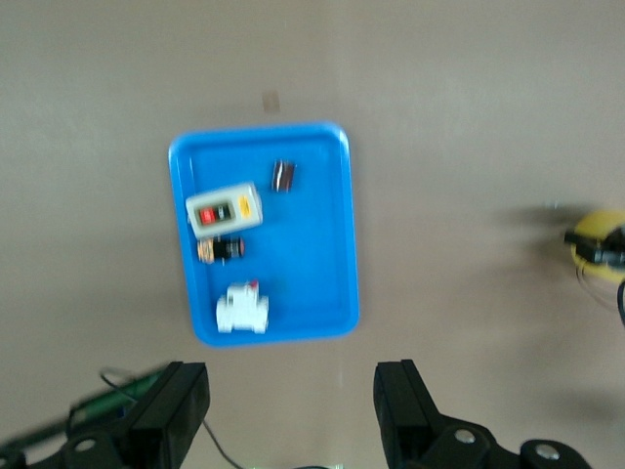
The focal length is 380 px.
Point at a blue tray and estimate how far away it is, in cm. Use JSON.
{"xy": [300, 254], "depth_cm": 60.9}
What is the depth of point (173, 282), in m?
0.609
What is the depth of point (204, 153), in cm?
57.2
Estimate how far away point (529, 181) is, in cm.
60.5
